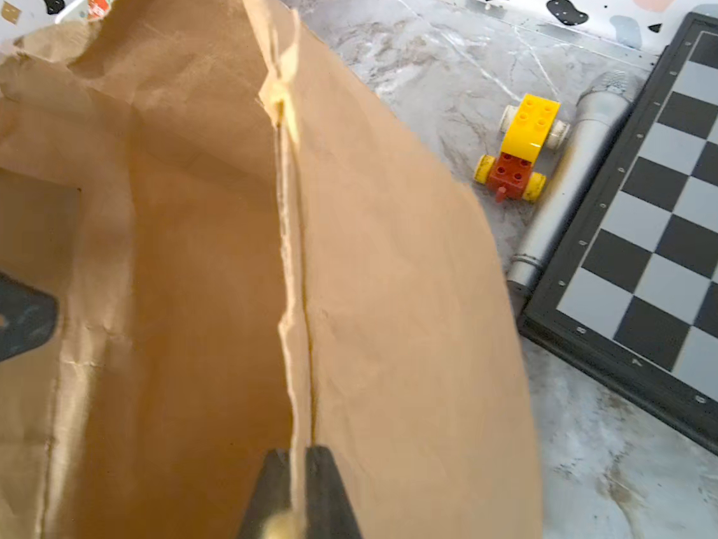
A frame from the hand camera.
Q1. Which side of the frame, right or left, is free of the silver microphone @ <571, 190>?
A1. Left

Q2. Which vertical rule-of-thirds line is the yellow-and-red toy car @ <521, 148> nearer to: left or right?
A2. Right

